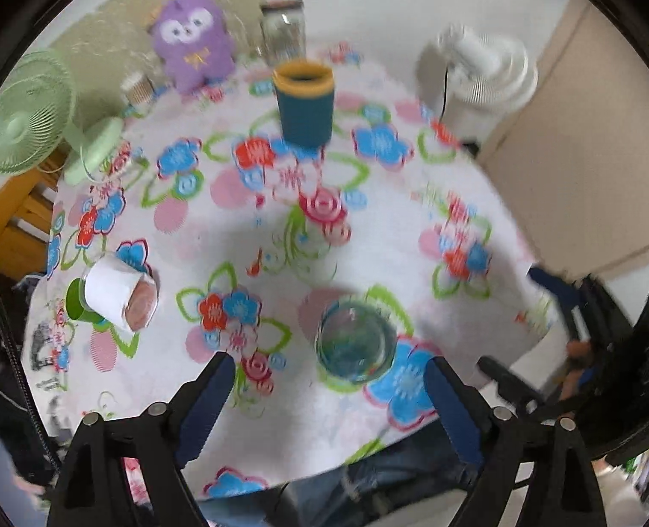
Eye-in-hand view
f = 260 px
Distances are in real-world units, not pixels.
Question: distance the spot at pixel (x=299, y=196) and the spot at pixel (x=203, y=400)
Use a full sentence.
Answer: In the real scene, the spot at pixel (x=299, y=196) and the spot at pixel (x=203, y=400) are separated by 9.9 inches, point to point.

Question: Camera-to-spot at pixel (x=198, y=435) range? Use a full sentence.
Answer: The spot at pixel (x=198, y=435) is at a depth of 2.8 inches.

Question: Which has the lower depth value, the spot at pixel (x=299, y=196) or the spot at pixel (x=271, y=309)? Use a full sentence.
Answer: Between the spot at pixel (x=271, y=309) and the spot at pixel (x=299, y=196), the nearer to the camera turns out to be the spot at pixel (x=271, y=309).

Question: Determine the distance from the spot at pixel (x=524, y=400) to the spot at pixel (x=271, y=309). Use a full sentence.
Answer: From the spot at pixel (x=524, y=400) to the spot at pixel (x=271, y=309) it is 9.1 inches.

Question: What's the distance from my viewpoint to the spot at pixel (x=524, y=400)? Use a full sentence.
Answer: From where the picture was taken, the spot at pixel (x=524, y=400) is about 4.2 inches away.

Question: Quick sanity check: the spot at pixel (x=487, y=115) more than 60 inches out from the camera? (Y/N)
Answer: N

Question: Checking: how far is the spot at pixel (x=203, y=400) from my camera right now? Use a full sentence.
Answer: As far as I can tell, the spot at pixel (x=203, y=400) is 3.1 inches from the camera.

